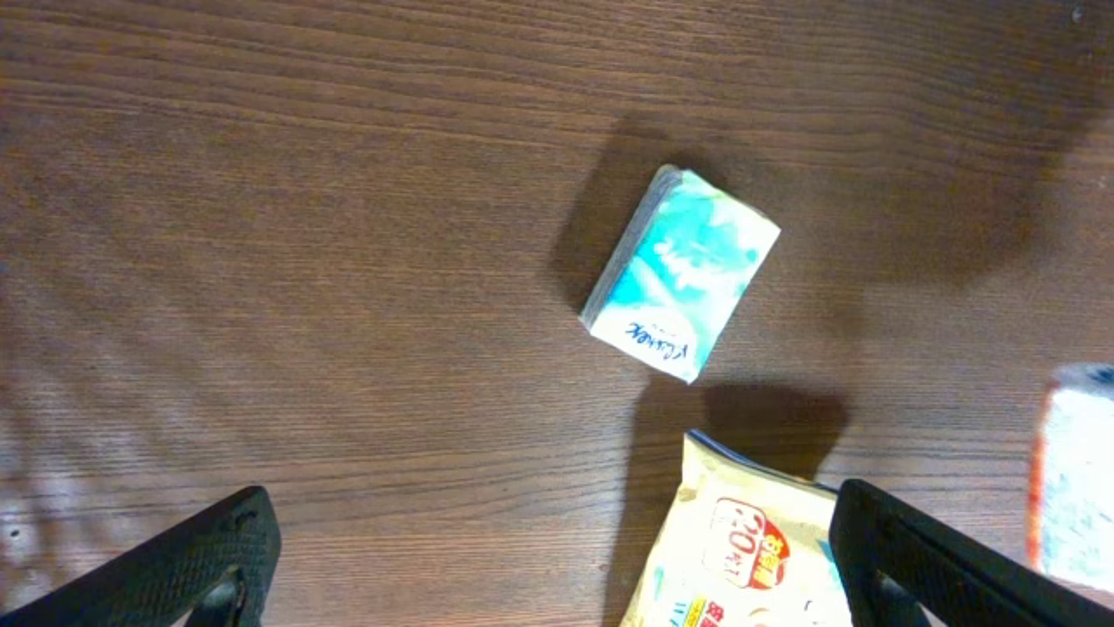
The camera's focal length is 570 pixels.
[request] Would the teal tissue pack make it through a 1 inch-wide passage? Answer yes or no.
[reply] no
